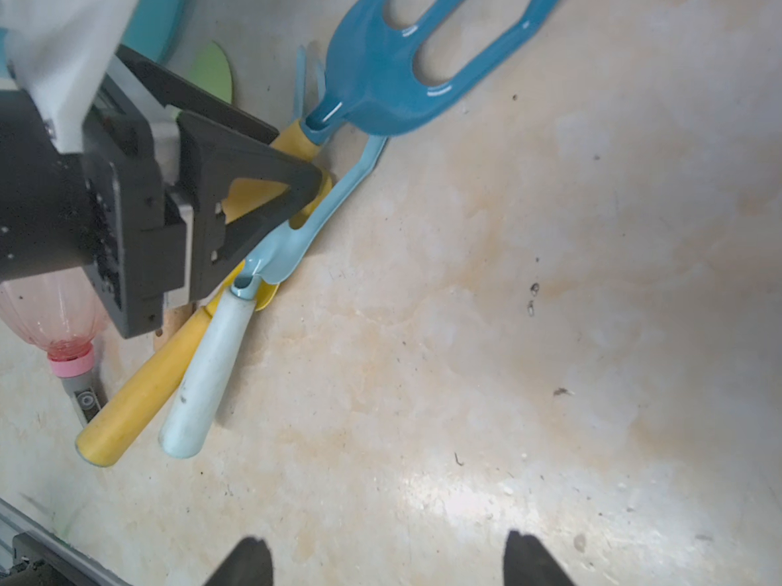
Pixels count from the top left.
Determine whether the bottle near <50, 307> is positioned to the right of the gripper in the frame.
No

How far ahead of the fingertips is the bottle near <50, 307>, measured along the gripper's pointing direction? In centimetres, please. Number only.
20.7

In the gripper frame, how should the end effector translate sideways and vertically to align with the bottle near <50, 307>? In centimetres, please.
23.7 to the left, then 6.0 down

